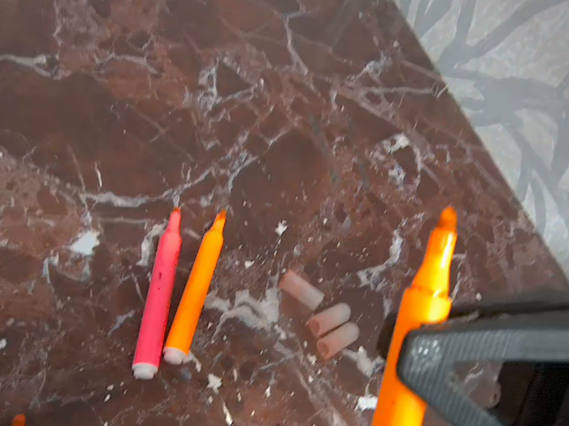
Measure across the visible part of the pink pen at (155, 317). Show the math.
Physical size ≈ 12.1 cm
Opposite edges: (143, 378), (177, 208)
Size in the image = √((177 − 143)² + (378 − 208)²) = 173 px
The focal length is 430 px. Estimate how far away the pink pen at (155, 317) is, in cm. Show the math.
Distance = focal length × physical size / size in the image = 430 × 12.1 / 173 = 30.1 cm
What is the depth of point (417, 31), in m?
0.750
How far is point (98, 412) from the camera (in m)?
0.256
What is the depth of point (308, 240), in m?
0.392
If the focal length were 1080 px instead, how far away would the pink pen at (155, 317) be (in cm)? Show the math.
Distance = focal length × physical size / size in the image = 1080 × 12.1 / 173 = 75.5 cm
